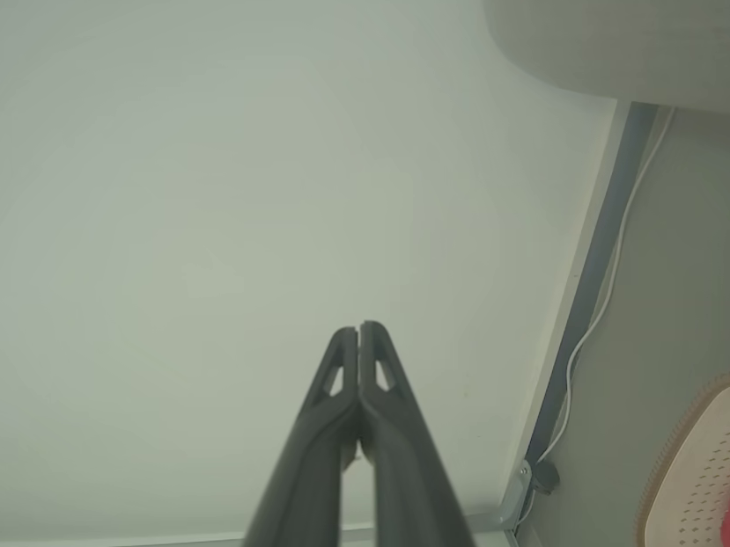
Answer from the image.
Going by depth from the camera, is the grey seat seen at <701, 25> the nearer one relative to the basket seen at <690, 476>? yes
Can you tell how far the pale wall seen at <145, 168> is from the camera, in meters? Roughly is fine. around 0.60 m
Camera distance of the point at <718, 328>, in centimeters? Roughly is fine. around 55 cm
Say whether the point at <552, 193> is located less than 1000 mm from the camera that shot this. yes
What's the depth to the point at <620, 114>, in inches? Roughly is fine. around 26 in
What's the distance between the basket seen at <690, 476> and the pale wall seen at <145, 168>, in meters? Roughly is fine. around 0.76 m
